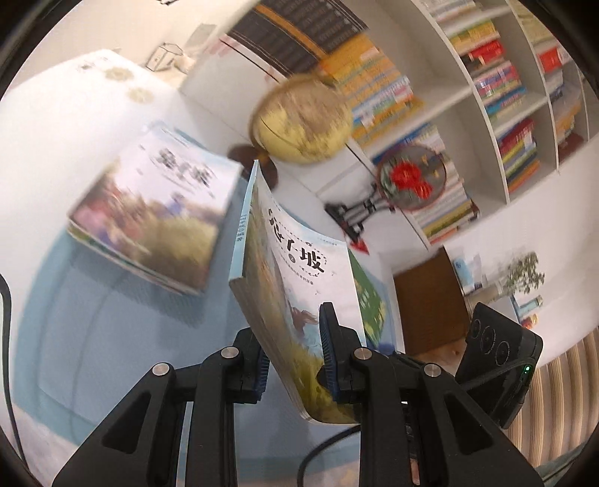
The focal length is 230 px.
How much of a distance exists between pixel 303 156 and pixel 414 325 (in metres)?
0.701

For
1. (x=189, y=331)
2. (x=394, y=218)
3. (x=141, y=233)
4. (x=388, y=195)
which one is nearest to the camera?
(x=141, y=233)

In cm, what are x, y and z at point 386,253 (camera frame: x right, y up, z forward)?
(34.1, -1.4, 83.5)

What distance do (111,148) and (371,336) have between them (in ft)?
2.080

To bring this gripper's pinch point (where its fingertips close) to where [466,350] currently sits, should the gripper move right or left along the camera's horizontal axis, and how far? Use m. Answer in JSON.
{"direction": "right", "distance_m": 0.151}

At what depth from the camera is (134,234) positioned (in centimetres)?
18.8

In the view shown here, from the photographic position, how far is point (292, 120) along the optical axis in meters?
0.331

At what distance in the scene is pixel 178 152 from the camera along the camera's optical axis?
278 millimetres

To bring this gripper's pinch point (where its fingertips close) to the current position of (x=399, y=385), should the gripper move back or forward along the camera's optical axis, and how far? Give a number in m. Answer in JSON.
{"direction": "back", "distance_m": 0.064}

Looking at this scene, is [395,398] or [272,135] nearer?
[395,398]

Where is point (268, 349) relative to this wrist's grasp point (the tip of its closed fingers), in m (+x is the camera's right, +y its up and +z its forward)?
(-0.011, -0.004, -0.047)

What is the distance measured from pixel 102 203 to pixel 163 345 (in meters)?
0.161

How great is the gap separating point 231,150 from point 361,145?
1.161 feet

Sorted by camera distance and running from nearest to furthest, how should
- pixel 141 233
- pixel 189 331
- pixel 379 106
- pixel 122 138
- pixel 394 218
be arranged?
pixel 141 233
pixel 189 331
pixel 122 138
pixel 379 106
pixel 394 218

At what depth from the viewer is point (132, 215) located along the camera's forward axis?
192 millimetres

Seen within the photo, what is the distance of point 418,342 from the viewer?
68.2 centimetres

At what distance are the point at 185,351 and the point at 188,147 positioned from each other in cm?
28.3

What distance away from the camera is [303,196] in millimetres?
604

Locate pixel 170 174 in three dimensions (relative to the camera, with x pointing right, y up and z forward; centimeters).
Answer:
(-16.3, 9.8, 25.3)

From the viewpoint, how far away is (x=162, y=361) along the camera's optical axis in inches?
7.46

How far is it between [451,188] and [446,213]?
114 mm

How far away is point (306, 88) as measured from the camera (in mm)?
311

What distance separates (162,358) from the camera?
19.1 cm

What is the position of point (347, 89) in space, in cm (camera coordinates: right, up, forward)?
(12.6, 39.9, 46.4)

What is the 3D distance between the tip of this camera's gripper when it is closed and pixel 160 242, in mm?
165

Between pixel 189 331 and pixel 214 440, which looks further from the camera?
pixel 189 331

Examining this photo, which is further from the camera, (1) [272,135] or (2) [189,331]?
(1) [272,135]
